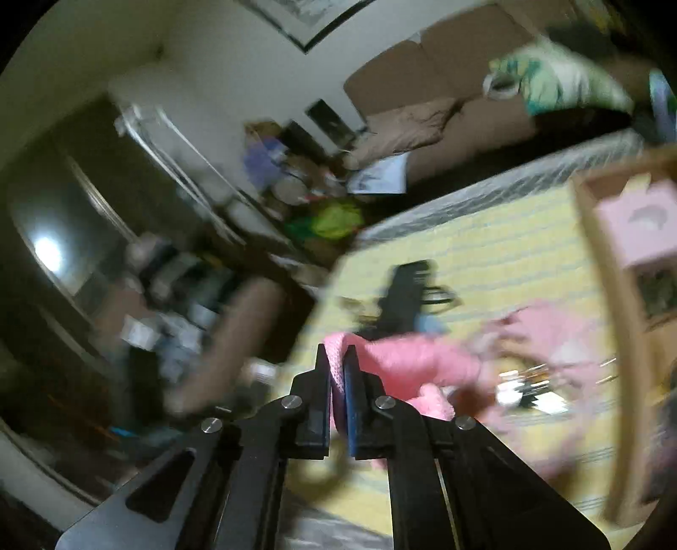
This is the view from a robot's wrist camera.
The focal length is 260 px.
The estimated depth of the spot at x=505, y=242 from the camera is 13.9 in.
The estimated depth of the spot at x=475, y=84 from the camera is 36.5 in.
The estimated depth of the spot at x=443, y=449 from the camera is 2.4 in.
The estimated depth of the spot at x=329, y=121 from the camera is 59.2 in.
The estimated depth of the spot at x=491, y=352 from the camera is 9.1 in.
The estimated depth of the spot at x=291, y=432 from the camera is 2.9 in.
